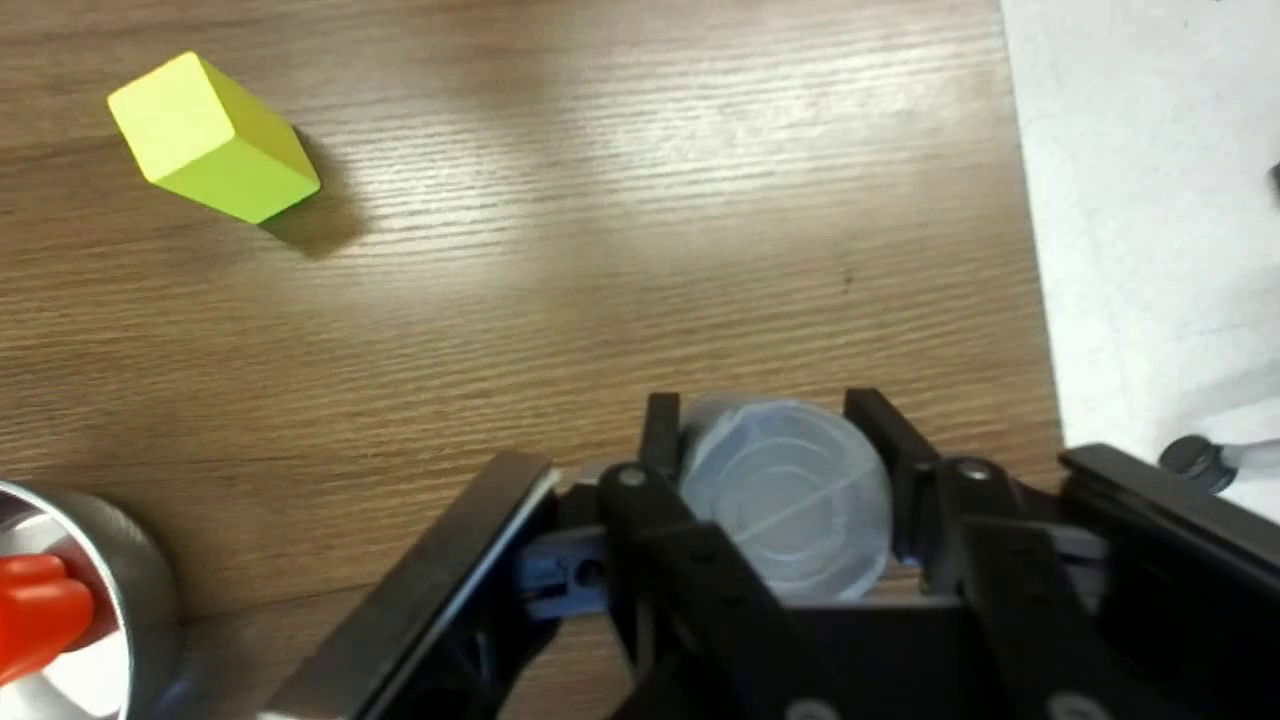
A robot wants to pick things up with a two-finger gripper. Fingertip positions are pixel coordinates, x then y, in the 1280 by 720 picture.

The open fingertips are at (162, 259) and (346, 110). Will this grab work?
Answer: Yes

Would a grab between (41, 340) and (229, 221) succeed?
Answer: No

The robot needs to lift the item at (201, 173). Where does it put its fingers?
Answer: [[140, 208], [328, 102]]

